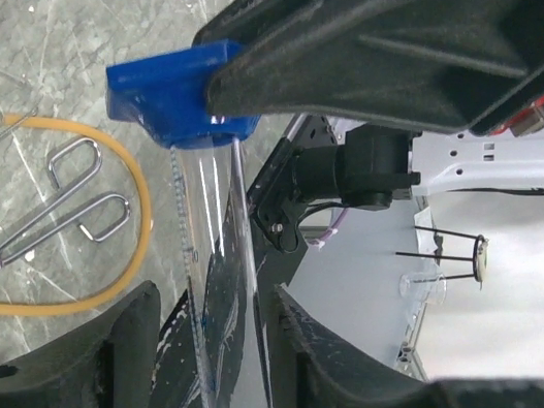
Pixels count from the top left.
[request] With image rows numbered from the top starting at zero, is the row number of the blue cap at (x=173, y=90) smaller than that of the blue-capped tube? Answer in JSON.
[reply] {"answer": "yes"}
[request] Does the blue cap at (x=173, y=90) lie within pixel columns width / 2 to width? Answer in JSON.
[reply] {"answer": "no"}
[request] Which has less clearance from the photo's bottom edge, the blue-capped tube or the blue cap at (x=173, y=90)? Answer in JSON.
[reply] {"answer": "the blue-capped tube"}
